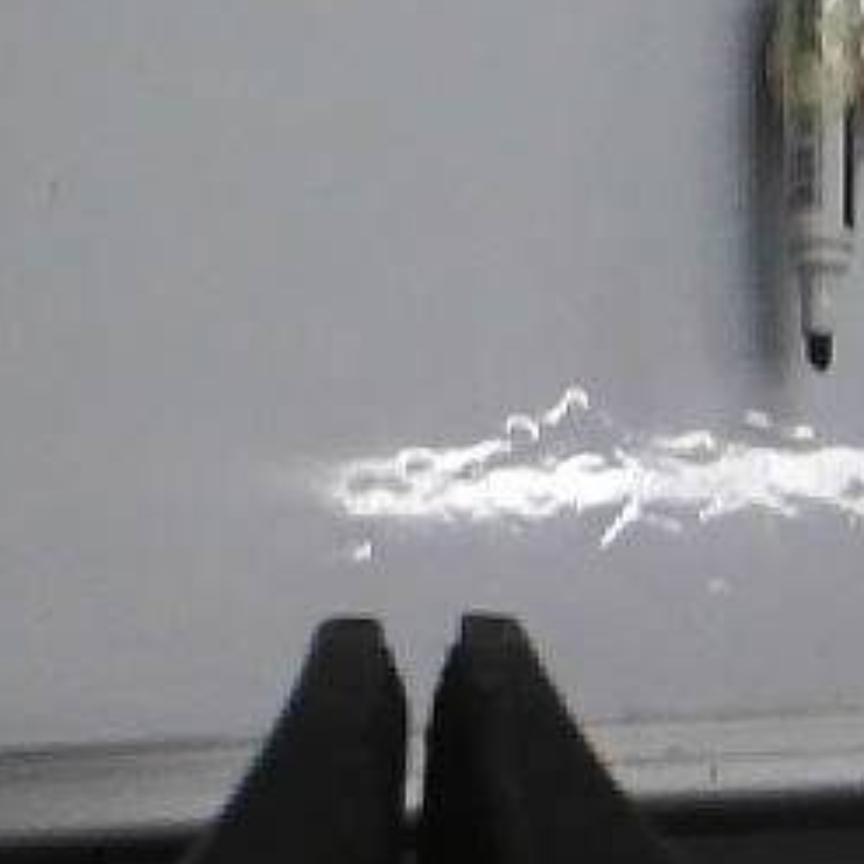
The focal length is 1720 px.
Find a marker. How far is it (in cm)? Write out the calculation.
Pixel: (816, 43)
Endpoints: (774, 68), (858, 70)
Size in the image = sqrt((858 - 774)**2 + (70 - 68)**2) = 84 px
True size ~ 1.8 cm
Depth = focal length * true size / size in the image = 1720 * 1.8 / 84 = 36.9 cm
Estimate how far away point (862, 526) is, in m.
0.377
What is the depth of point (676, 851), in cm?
37.6
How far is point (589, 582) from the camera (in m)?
0.369
